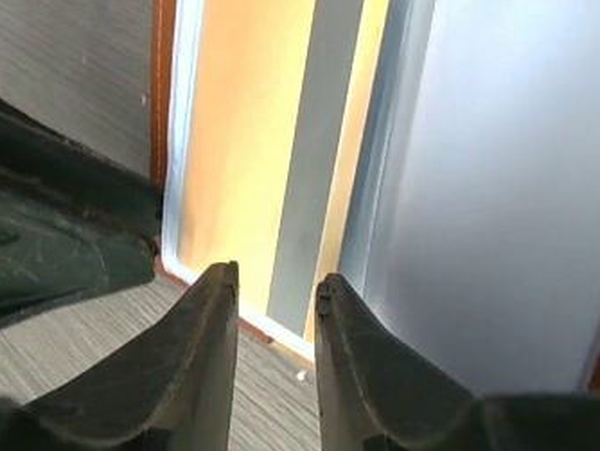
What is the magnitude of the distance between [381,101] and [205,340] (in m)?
0.064

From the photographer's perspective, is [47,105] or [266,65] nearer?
[266,65]

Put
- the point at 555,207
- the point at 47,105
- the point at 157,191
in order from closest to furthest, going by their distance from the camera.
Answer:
the point at 555,207 < the point at 157,191 < the point at 47,105

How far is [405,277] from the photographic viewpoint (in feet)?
0.466

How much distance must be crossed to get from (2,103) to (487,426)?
0.592ft

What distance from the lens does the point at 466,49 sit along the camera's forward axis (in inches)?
4.98

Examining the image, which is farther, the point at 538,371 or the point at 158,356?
the point at 538,371

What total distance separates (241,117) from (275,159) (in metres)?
0.014

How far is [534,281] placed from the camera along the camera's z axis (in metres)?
0.122

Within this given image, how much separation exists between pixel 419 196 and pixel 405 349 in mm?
45

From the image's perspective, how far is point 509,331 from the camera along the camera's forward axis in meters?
0.126

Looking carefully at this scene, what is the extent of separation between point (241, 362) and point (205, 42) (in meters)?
0.088

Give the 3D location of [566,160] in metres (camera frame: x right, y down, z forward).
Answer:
(0.044, -0.011, 0.116)

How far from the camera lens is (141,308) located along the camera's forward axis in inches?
8.96

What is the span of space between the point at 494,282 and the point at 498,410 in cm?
9.3

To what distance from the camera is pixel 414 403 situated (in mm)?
80

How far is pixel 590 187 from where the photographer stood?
0.372ft

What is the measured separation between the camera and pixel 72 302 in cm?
18.0

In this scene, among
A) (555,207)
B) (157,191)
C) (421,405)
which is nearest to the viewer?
(421,405)

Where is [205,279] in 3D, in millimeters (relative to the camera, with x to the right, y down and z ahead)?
(-18, 10, 135)

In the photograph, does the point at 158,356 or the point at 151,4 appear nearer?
the point at 158,356

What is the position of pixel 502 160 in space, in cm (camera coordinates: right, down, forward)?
(3.5, -1.1, 12.3)

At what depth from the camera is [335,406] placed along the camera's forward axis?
0.328ft
